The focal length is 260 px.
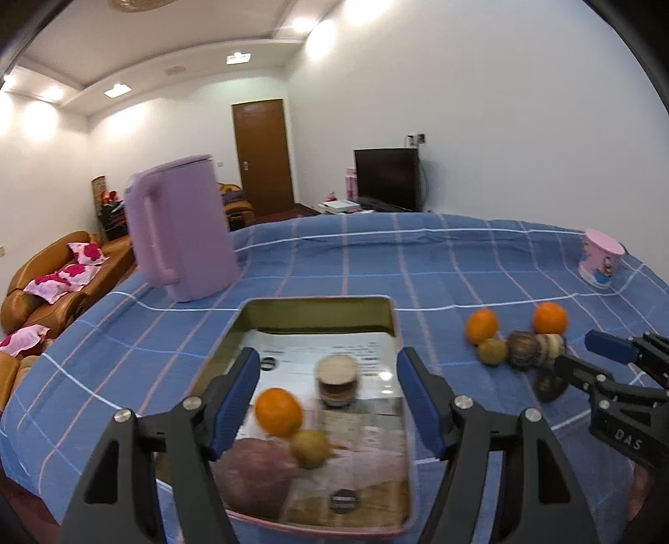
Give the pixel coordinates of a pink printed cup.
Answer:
[600,262]

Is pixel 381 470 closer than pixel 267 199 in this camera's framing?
Yes

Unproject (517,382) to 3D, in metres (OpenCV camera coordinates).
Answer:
(0.173, 0.087, 0.172)

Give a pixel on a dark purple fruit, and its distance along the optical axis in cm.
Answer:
(251, 473), 10.1 cm

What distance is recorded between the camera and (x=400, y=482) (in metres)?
0.12

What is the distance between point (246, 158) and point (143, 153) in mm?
1795

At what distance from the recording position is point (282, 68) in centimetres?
318.3

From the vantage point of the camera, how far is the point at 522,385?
0.17 m

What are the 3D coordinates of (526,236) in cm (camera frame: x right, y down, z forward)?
(37.4, -9.3, 36.7)

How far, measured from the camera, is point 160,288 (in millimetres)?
384

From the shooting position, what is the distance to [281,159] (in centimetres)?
395.3

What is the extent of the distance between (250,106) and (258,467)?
4611 mm

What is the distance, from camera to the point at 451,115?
1137 millimetres

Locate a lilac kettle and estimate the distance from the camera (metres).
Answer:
[180,228], 0.314 metres

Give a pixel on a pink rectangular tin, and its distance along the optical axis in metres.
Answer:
(395, 322), 0.205 metres

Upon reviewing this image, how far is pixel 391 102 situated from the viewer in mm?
1554

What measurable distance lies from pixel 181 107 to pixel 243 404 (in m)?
4.62

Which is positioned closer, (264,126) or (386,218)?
(386,218)

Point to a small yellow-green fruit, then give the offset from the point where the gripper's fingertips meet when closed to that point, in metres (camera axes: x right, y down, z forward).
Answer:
(310,449), offset (-0.010, 0.066, 0.005)

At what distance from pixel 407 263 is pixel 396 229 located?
0.07m

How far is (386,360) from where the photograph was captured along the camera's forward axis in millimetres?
222
